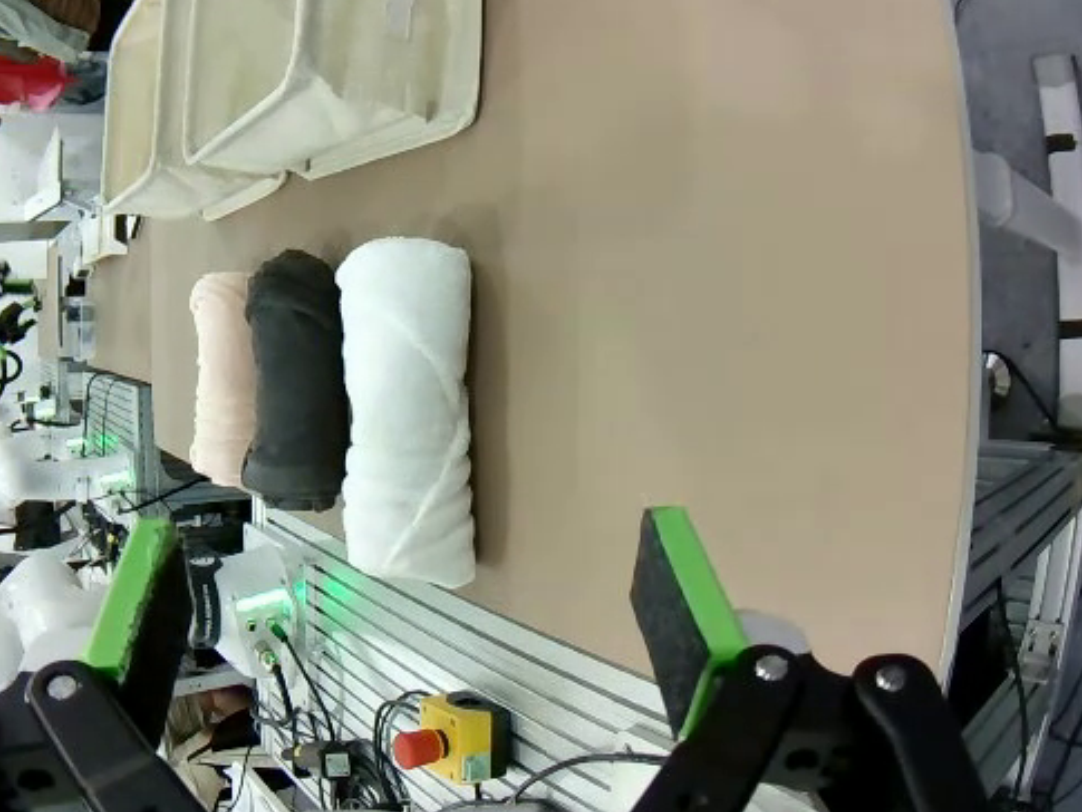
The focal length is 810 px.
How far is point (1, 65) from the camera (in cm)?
328.7
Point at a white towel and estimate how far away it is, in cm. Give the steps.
Pixel: (409, 525)
Opposite edges: (403, 239), (408, 578)
Apparent size = √((408 − 403)² + (578 − 239)²) = 339 px
Real size ≈ 20.6 cm
Distance = focal length × real size ÷ apparent size = 810 × 20.6 ÷ 339 = 49.2 cm
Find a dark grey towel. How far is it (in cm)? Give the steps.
Pixel: (295, 465)
Opposite edges: (295, 509), (299, 253)
Apparent size = √((299 − 295)² + (509 − 253)²) = 256 px
Real size ≈ 20.8 cm
Distance = focal length × real size ÷ apparent size = 810 × 20.8 ÷ 256 = 65.8 cm
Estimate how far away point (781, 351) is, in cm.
32.8
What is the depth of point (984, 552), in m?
0.45
